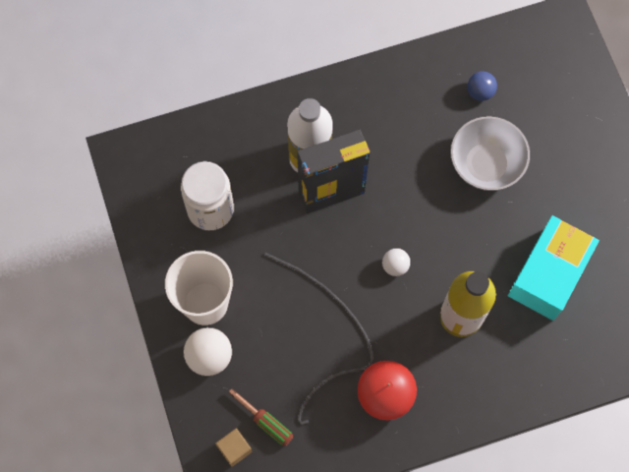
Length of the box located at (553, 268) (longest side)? The longest measurement of the box located at (553, 268) is around 0.13 metres.
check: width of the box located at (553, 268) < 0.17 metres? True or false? True.
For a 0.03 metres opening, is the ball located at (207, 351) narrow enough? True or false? False.
